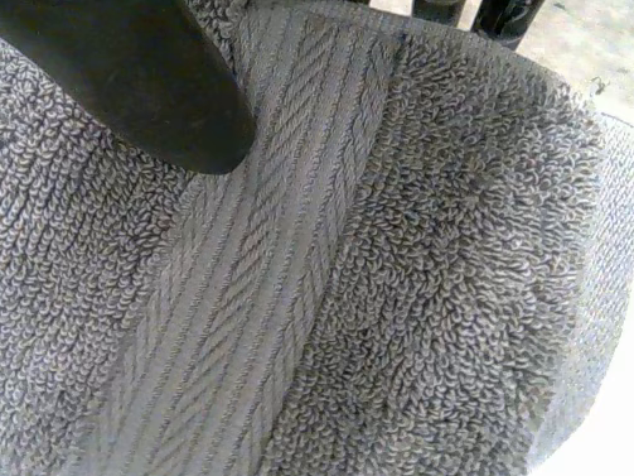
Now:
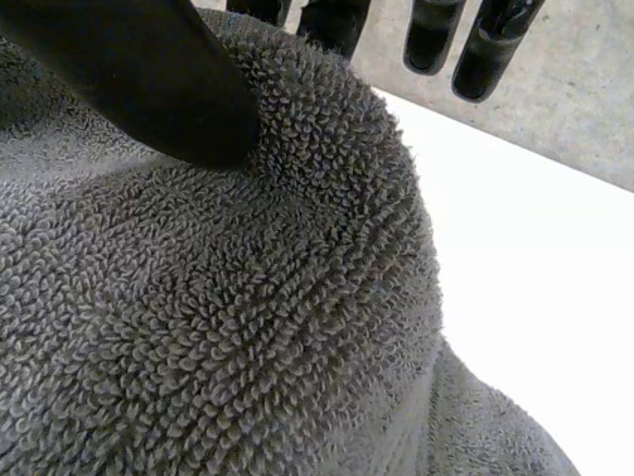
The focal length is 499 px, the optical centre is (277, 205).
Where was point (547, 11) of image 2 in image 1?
[626, 65]
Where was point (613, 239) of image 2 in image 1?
[632, 293]
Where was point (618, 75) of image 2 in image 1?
out of view
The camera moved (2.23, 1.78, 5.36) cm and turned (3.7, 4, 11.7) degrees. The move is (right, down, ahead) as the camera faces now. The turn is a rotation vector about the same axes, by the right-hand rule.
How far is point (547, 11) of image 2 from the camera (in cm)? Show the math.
Match in image 1: (626, 65)
Lens distortion: small
Corrected for the turn = (626, 65) rotated by (-3.7, -4, -11.7) degrees = (541, 44)
Parallax in y = 44 - 11 = 33 px
Pixels from centre = 44 - 205 = -161 px
Depth = (focal length × move down - pixels from centre × move ahead) / parallax = (499 × 1.78 - (-161) × 5.36) / 33 = (888.22 - (-862.96)) / 33 = 1751.18 / 33 = 53.1 cm
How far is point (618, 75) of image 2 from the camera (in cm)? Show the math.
Match in image 1: out of view, so can't triangulate
Depth by eye ≈ 52.3 cm
